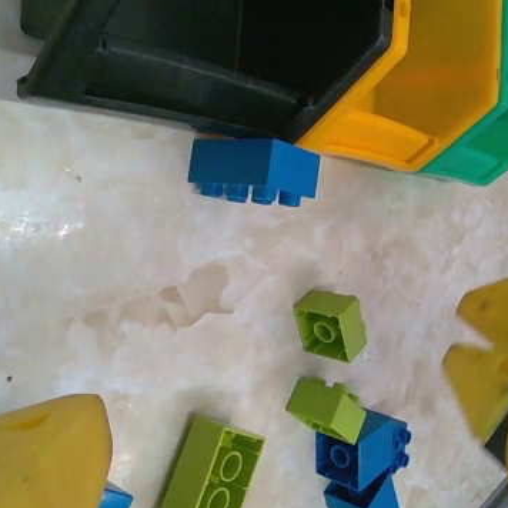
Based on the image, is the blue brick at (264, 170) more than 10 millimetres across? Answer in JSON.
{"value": true}

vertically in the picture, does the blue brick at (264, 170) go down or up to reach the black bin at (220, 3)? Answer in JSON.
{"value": "up"}

